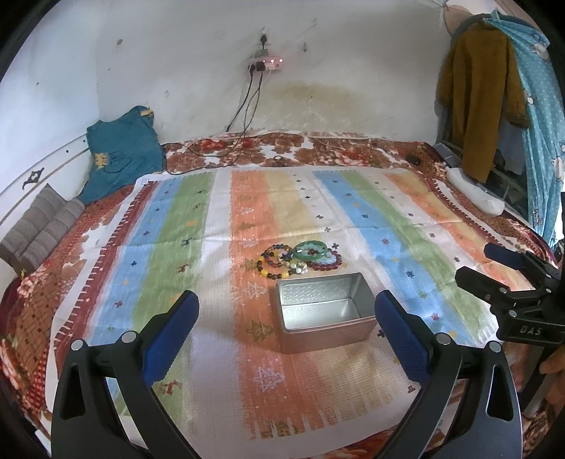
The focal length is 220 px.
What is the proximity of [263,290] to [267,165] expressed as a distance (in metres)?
0.620

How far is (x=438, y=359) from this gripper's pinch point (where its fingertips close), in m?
0.095

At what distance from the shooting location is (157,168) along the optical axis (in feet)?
2.573

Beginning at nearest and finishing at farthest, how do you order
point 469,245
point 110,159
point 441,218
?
point 469,245, point 441,218, point 110,159

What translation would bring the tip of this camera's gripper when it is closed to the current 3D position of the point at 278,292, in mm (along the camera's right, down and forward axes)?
(-12, 51, 176)

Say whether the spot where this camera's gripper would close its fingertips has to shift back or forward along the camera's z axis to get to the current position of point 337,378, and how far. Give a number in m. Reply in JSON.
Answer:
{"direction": "forward", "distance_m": 0.118}

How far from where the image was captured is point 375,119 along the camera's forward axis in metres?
1.077

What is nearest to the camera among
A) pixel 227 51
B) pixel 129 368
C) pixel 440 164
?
pixel 129 368

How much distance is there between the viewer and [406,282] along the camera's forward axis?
403 millimetres

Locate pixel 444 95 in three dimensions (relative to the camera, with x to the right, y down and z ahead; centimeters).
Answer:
(100.1, -87.4, 88.7)

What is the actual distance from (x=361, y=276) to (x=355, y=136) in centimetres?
103.1

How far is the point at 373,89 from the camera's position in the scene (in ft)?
3.151

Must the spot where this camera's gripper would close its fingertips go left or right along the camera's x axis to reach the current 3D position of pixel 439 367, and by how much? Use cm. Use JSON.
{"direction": "right", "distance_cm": 5.1}

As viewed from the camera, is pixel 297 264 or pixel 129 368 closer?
pixel 129 368

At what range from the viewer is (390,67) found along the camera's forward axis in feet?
2.852

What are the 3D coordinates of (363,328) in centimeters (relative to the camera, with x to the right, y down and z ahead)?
(11.0, 13.7, 27.6)

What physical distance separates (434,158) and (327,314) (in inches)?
47.29

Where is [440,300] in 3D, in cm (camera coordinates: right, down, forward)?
(32.6, 14.4, 35.8)

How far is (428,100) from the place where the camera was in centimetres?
98.8

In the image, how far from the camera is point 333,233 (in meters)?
0.524

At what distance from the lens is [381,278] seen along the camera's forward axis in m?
0.411

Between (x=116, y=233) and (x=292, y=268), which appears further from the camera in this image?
(x=116, y=233)

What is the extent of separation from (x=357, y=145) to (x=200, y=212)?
87.4cm

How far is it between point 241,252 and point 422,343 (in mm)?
423

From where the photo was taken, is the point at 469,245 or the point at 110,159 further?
the point at 110,159

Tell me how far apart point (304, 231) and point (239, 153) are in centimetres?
60.1

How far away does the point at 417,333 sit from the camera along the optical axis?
0.225 ft
